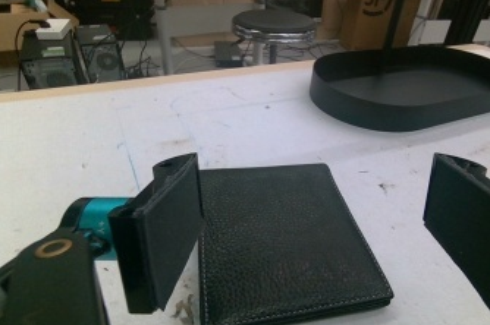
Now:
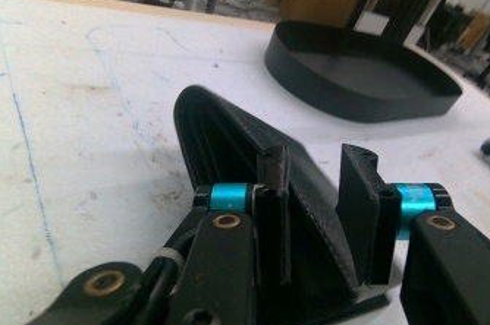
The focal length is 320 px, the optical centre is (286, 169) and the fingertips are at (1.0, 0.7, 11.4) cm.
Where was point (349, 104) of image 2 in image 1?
[390, 117]
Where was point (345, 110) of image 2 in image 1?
[385, 123]
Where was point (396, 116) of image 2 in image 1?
[445, 119]
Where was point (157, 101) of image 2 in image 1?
[221, 143]
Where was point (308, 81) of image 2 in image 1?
[346, 105]
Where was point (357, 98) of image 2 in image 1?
[397, 111]
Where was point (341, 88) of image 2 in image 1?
[379, 105]
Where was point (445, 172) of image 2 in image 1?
out of view
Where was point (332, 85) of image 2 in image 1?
[370, 104]
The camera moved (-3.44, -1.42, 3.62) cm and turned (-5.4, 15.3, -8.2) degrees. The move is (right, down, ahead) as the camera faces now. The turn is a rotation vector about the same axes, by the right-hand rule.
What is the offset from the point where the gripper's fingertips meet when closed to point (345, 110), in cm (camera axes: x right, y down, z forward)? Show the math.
In image 1: (385, 123)
Lens distortion: small
With the camera's turn undone = (385, 123) rotated by (5.4, -15.3, 8.2) degrees = (305, 103)
Parallax in x = 305 - 345 = -40 px
Pixels from centre = 305 - 286 = 19 px
Depth = (focal length * move right - pixels from centre * move ahead) / parallax = (320 * (-3.44) - 19 * 3.62) / (-40) = (-1100.8 - 68.78) / (-40) = -1169.58 / (-40) = 29.2 cm
Right of the camera = (x - centre x) * depth / focal length = (345 - 286) * 29.2 / 320 = 5.4 cm
Down from the camera = (y - centre y) * depth / focal length = (110 - 169) * 29.2 / 320 = -5.4 cm
Offset = (right, down, depth) - fingertips = (5.4, -5.4, 29.2) - (1.0, 0.7, 11.4) = (4.4, -6.1, 17.8) cm
Would closing now pinch that exact spot? no
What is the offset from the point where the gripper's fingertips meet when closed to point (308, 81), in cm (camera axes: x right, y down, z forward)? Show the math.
In image 1: (346, 105)
Lens distortion: small
With the camera's turn undone = (346, 105) rotated by (5.4, -15.3, 8.2) degrees = (271, 78)
Parallax in x = 271 - 308 = -37 px
Pixels from centre = 271 - 286 = -15 px
Depth = (focal length * move right - pixels from centre * move ahead) / parallax = (320 * (-3.44) - (-15) * 3.62) / (-37) = (-1100.8 - (-54.3)) / (-37) = -1046.5 / (-37) = 28.3 cm
Right of the camera = (x - centre x) * depth / focal length = (308 - 286) * 28.3 / 320 = 1.9 cm
Down from the camera = (y - centre y) * depth / focal length = (81 - 169) * 28.3 / 320 = -7.8 cm
Offset = (right, down, depth) - fingertips = (1.9, -7.8, 28.3) - (1.0, 0.7, 11.4) = (0.9, -8.5, 16.9) cm
Would closing now pinch that exact spot? no
